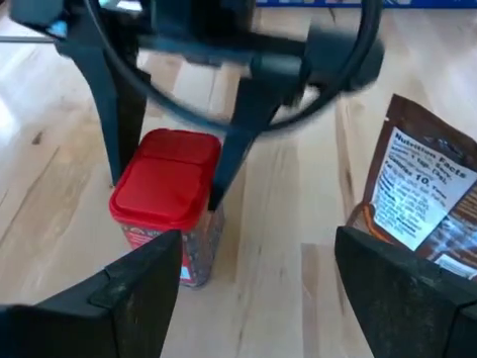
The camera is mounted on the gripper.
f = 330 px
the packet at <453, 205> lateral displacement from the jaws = 0.09 meters right.
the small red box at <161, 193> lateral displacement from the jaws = 0.04 meters left.
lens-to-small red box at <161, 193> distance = 0.16 meters.
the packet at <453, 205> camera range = 0.15 meters.
